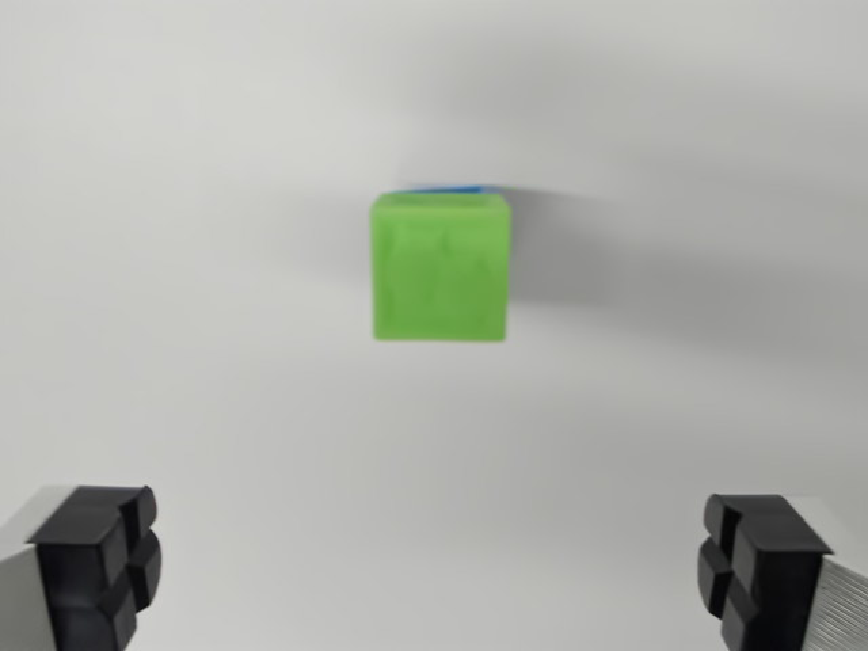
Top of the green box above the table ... 0.108 meters
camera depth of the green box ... 0.268 meters
